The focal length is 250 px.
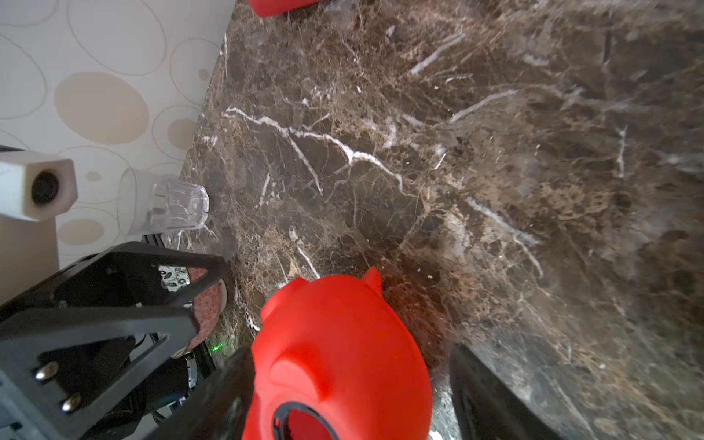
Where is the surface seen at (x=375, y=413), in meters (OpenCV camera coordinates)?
(0.011, 0.081, 0.110)

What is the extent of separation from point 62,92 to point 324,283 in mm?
484

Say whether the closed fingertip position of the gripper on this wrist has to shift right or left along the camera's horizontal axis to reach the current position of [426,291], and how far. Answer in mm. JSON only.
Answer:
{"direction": "right", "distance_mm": 56}

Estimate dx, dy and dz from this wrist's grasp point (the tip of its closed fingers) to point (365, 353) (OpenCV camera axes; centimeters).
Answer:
(0.7, 1.1, 2.6)

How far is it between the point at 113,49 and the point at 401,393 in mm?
539

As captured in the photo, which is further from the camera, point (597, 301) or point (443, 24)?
point (443, 24)

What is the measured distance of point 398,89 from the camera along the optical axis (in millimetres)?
205

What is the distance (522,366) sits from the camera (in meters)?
0.15

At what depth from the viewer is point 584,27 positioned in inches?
5.54

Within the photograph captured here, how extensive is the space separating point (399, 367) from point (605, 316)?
0.11 meters

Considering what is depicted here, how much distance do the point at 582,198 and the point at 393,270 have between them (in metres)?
0.12

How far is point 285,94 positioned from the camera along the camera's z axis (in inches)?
11.28

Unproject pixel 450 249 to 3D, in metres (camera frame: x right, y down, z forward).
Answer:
(0.071, 0.020, 0.176)

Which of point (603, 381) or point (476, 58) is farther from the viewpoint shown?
point (476, 58)

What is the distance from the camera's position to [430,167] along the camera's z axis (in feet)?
0.61

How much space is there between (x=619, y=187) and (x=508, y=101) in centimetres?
7.5

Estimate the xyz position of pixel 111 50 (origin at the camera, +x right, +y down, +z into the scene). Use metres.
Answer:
(-0.349, -0.228, 0.358)

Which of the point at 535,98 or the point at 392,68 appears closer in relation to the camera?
the point at 535,98

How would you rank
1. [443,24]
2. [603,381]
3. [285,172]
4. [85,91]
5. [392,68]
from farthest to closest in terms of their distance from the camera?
[85,91] > [285,172] > [392,68] > [443,24] > [603,381]

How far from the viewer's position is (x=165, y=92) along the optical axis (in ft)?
1.39

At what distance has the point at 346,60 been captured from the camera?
0.24 m

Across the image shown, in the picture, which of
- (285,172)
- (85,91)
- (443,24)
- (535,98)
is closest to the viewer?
(535,98)

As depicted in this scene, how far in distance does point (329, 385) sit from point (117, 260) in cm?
19.3

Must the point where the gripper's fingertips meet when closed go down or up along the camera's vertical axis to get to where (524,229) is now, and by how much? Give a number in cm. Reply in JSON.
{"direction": "up", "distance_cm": 4.4}

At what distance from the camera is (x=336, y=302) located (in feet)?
0.45

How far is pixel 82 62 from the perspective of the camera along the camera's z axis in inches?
13.62

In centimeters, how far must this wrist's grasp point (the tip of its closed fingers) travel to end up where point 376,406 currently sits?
3.5
